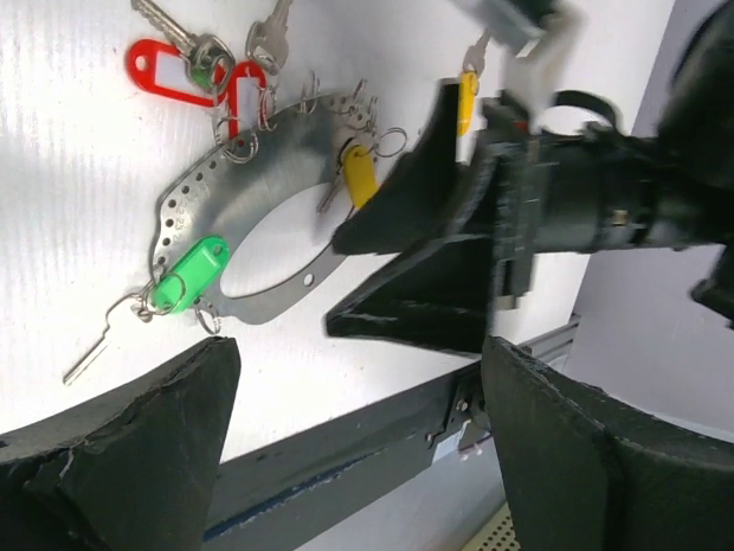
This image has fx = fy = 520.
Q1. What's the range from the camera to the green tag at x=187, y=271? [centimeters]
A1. 26.8 cm.

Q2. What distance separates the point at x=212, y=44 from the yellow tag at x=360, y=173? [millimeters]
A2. 126 mm.

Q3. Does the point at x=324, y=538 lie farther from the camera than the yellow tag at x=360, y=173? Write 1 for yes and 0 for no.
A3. 1

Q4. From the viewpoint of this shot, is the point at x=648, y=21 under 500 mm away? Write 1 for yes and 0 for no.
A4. 0

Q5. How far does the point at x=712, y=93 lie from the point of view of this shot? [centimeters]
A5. 19.0 cm.

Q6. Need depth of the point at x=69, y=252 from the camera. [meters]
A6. 0.226 m.

